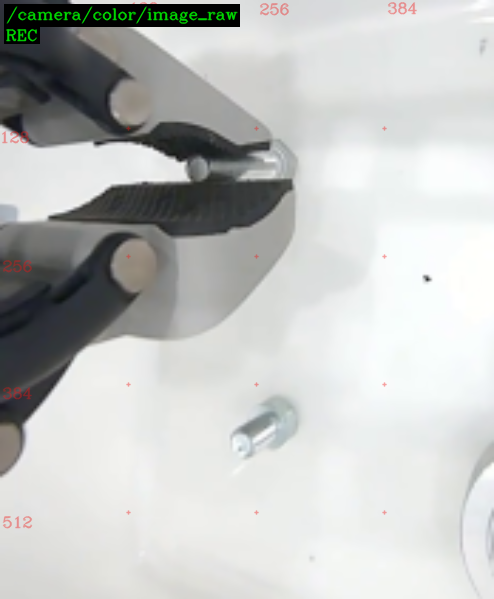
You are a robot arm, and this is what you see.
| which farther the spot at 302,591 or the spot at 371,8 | spot at 302,591 |
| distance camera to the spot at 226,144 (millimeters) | 108 |
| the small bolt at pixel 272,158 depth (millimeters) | 123 |
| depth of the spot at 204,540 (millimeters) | 171 |
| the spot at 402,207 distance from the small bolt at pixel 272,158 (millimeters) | 36 |
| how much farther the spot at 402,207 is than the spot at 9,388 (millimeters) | 59 |
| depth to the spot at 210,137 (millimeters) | 105 |
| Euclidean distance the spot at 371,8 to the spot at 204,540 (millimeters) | 164 |
